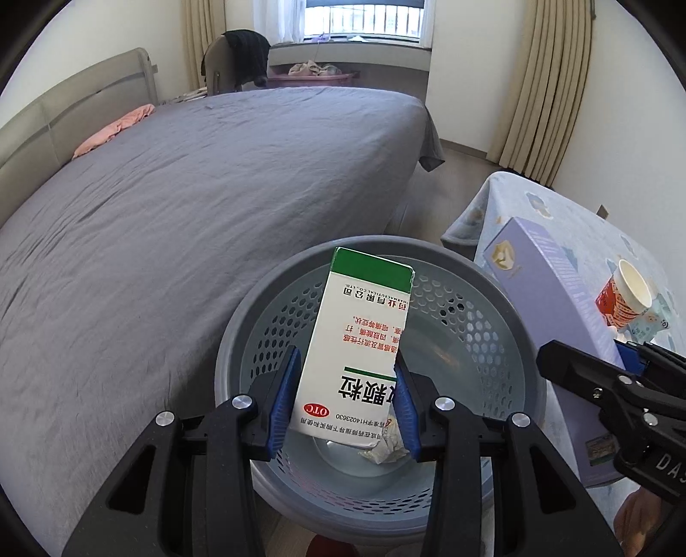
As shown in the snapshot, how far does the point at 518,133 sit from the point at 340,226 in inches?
67.18

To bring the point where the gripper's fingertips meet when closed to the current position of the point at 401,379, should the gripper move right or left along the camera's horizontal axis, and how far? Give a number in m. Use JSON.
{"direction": "right", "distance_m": 0.022}

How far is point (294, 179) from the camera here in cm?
33.1

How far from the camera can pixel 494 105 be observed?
49.12 inches

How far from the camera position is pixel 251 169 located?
0.34m

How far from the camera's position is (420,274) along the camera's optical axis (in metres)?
0.27

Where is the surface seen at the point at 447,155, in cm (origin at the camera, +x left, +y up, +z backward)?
(-72.5, 92.1, -158.0)

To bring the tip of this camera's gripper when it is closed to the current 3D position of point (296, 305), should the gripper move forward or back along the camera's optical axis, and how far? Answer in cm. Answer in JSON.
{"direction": "forward", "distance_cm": 13.2}

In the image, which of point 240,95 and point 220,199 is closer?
point 220,199

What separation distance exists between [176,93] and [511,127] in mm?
2724

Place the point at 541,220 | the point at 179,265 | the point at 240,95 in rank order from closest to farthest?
1. the point at 179,265
2. the point at 541,220
3. the point at 240,95

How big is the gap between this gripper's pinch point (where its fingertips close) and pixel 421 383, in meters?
0.05

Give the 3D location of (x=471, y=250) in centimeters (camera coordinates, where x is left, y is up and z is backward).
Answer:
(-31.5, 9.0, -59.0)

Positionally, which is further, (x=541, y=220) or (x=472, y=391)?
(x=541, y=220)

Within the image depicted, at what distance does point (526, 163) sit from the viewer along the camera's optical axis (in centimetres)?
134.7

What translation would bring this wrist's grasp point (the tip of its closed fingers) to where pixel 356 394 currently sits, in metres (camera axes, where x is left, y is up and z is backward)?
(-0.005, -0.007, 0.035)

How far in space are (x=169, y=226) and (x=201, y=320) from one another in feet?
0.47

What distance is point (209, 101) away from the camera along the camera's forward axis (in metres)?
0.94

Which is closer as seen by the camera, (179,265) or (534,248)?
(534,248)

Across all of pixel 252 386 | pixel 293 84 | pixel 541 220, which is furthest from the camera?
pixel 293 84

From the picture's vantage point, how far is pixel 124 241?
0.794 feet

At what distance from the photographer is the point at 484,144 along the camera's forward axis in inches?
59.25

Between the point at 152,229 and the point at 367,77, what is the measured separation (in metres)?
2.46

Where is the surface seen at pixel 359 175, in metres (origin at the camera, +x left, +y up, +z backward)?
(-0.025, 0.183, -0.406)

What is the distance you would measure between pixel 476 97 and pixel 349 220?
1.71 metres

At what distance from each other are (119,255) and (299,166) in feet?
0.90

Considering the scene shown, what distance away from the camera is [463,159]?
5.164ft
